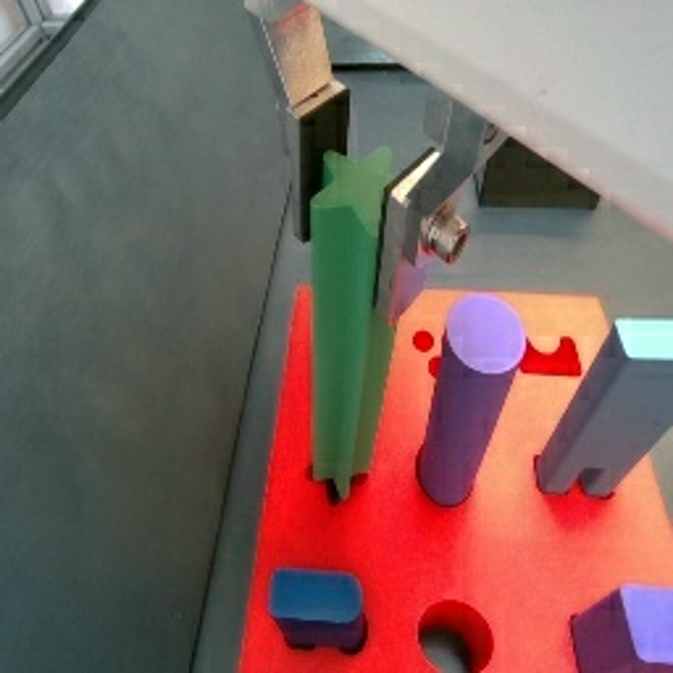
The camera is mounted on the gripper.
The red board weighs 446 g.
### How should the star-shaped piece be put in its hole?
Keep it upright and line up its points with the hole before gently lowering it.

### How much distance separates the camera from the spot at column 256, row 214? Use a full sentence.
The scene depth at the spot at column 256, row 214 is 40.7cm.

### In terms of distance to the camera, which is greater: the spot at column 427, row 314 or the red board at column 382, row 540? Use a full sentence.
When the spot at column 427, row 314 and the red board at column 382, row 540 are compared by camera distance, the farther is the spot at column 427, row 314.

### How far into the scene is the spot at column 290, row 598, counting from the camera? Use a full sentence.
The distance from the camera to the spot at column 290, row 598 is 17.5cm.

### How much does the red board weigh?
446 g

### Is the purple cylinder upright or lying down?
It is standing upright in the board.

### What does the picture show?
A metal gripper holds a green star-shaped block over a red board with holes, where several other coloured blocks are standing.

